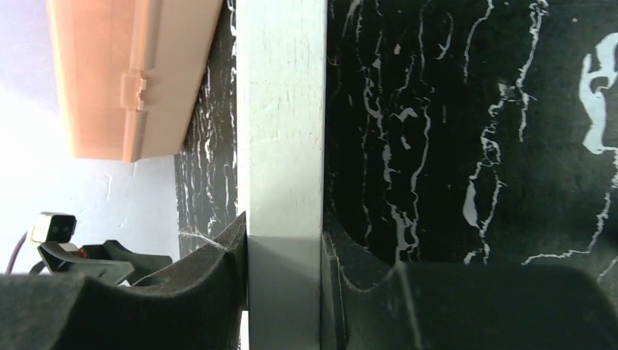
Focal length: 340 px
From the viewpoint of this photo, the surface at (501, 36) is 19 cm away.
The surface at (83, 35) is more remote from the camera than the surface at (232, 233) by 33 cm.
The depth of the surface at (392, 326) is 5 cm.
